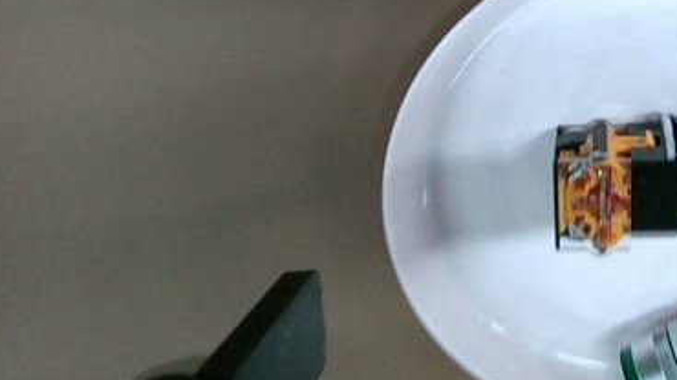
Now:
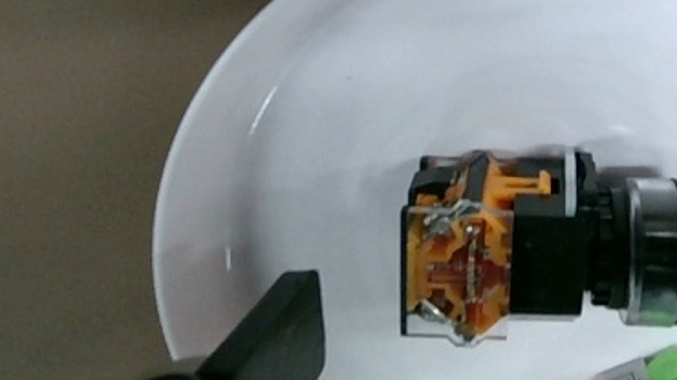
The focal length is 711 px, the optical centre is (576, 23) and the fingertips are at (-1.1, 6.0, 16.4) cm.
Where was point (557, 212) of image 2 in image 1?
[661, 158]
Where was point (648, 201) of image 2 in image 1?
out of view
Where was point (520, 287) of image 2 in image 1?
[638, 212]
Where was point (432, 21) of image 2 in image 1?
[561, 28]
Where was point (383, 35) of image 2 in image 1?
[526, 41]
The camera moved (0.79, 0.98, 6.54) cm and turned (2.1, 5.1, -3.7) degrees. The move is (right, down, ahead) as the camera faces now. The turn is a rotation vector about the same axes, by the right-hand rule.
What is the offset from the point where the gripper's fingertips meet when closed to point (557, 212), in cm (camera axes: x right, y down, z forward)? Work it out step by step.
In image 1: (661, 158)
Lens distortion: small
Without the rotation = (661, 158) rotated by (-2.1, -5.1, 3.7) degrees = (588, 187)
Shift in x = 588 - 557 = 31 px
Pixels from centre = 588 - 576 = 12 px
Depth = (focal length · move right - pixels from centre · move ahead) / shift = (711 · 0.79 - 12 · 6.54) / 31 = (561.69 - 78.48) / 31 = 483.21 / 31 = 15.6 cm
Right of the camera = (x - centre x) · depth / focal length = (557 - 576) · 15.6 / 711 = -0.4 cm
Down from the camera = (y - centre y) · depth / focal length = (212 - 23) · 15.6 / 711 = 4.1 cm
Offset = (right, down, depth) - fingertips = (-0.4, 4.1, 15.6) - (-1.1, 6.0, 16.4) = (0.7, -1.9, -0.8) cm
Would the fingertips close on that exact spot? no
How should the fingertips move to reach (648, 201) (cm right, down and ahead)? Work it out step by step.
In image 1: out of view, so can't triangulate
Estimated depth ≈ 16.6 cm
Right of the camera = (x - centre x) · depth / focal length = (648 - 576) · 16.6 / 711 = 1.7 cm
Down from the camera = (y - centre y) · depth / focal length = (201 - 23) · 16.6 / 711 = 4.2 cm
Offset = (right, down, depth) - fingertips = (1.7, 4.2, 16.6) - (-1.1, 6.0, 16.4) = (2.8, -1.8, 0.2) cm
Would the fingertips close on that exact spot? maybe
